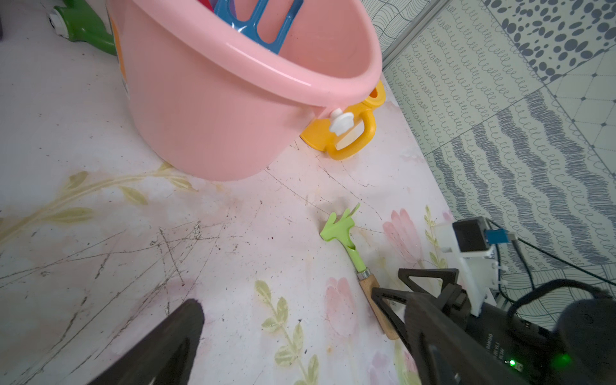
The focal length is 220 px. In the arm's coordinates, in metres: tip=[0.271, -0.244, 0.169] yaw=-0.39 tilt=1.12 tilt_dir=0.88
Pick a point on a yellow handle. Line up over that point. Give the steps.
Yellow handle: at (337, 154)
Spot straight below the gripper: (222, 322)
Offset right in the picture ≈ 0.131 m
Offset up in the picture ≈ 0.221 m
Picture right, in the arm's axes = (cos(yaw), sin(yaw)) = (cos(-0.39), sin(-0.39)) = (0.925, -0.380)
Picture up, in the arm's axes = (-sin(yaw), cos(yaw)) = (0.380, 0.925)
Move = offset right × picture right + offset up × picture up = 0.131 × (0.925, -0.380) + 0.221 × (0.380, 0.925) = (0.205, 0.155) m
Target = tip + move = (0.271, -0.244) + (0.205, 0.155) = (0.476, -0.089) m
Length of the move = √(0.205² + 0.155²) = 0.257 m
Lined up to begin with (within 0.02 m)? 0.257 ≥ 0.02, so no
